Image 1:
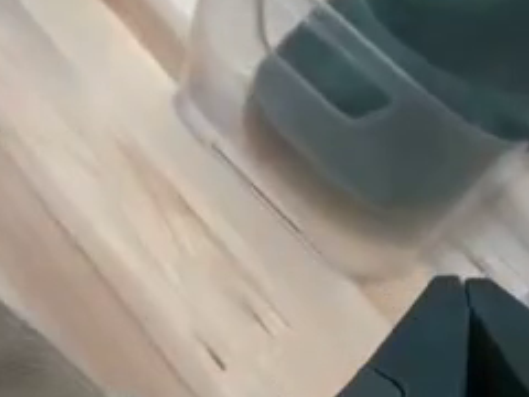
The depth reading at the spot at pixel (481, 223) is 39.8 cm.
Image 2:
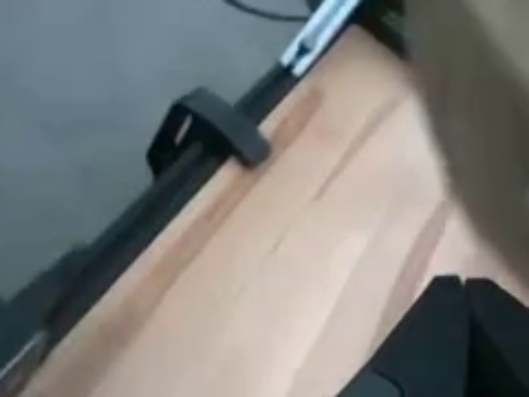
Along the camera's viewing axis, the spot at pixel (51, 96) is 156.4 cm out.
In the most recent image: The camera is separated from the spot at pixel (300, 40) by 52.8 cm.
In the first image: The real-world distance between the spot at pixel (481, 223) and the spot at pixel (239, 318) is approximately 17.2 cm.
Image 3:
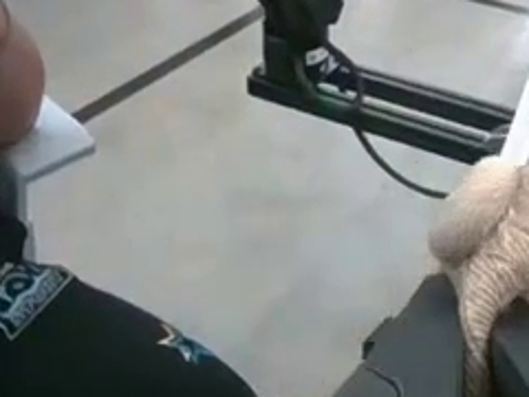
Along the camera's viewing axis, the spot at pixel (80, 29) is 279.6 cm out.
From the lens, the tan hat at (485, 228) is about 9.9 cm away.
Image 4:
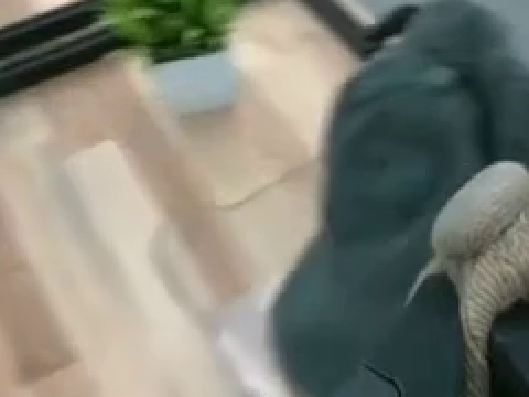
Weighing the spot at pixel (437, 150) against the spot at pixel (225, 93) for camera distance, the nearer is the spot at pixel (437, 150).
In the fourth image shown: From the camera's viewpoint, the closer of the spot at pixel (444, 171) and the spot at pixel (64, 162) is the spot at pixel (444, 171).
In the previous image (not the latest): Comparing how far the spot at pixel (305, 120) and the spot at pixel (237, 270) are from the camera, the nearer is the spot at pixel (237, 270).
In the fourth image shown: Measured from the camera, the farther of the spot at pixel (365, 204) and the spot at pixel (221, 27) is the spot at pixel (221, 27).
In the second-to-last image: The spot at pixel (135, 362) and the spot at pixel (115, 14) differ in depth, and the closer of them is the spot at pixel (135, 362).
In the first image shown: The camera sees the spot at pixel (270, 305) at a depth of 30.4 cm.
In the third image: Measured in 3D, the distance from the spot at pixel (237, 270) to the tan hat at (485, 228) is 163.9 cm.
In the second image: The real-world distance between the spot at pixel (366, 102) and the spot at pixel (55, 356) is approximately 30.5 cm.
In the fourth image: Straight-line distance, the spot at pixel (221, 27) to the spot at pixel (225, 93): 7.7 cm.
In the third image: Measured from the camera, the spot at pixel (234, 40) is 267.5 cm away.
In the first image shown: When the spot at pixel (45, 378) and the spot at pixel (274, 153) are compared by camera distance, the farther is the spot at pixel (274, 153).
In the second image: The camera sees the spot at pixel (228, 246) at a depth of 40.2 cm.
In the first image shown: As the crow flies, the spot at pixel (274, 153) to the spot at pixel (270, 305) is 8.2 cm.
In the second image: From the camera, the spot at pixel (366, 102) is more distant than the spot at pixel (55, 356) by 21.4 cm.
